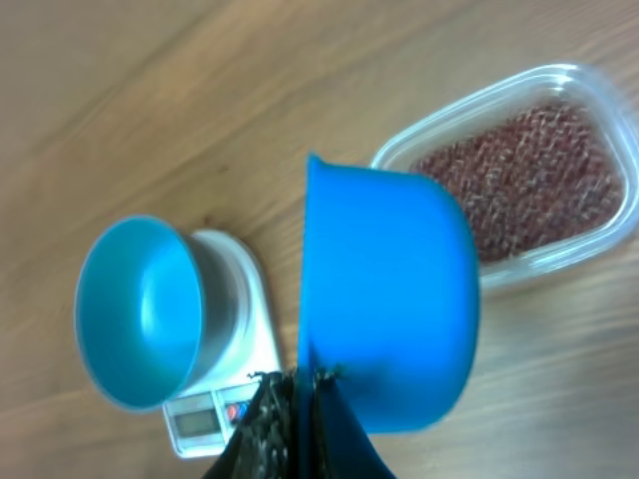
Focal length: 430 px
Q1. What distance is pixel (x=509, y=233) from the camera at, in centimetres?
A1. 29.6

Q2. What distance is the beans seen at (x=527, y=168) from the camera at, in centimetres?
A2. 29.1

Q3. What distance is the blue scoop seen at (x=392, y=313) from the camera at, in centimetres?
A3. 9.6

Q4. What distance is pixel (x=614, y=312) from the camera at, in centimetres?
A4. 29.3

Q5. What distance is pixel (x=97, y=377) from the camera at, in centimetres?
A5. 38.8

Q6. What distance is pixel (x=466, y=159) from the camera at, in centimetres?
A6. 31.1

